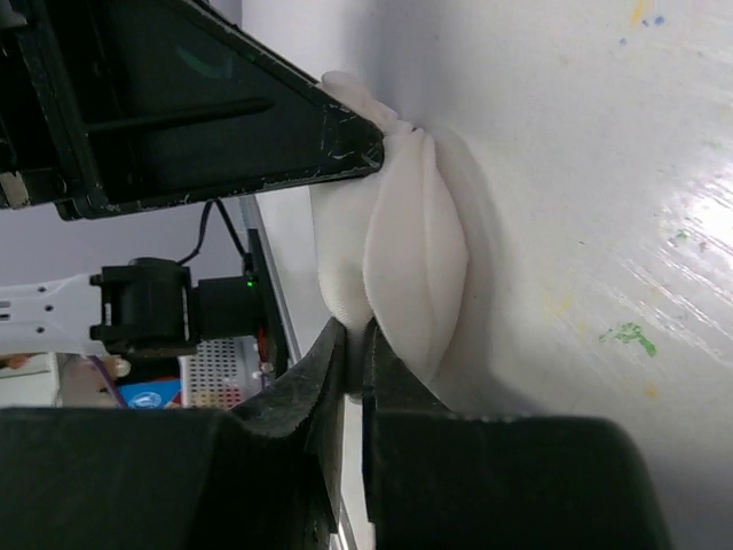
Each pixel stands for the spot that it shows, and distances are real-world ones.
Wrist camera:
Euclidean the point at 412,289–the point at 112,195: 8.7 centimeters
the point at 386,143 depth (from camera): 12.9 centimeters
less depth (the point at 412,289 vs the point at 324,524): the point at 324,524
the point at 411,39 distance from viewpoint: 13.3 centimeters
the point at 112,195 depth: 12.4 centimeters
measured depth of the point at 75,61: 11.6 centimeters
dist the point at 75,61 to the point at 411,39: 9.2 centimeters
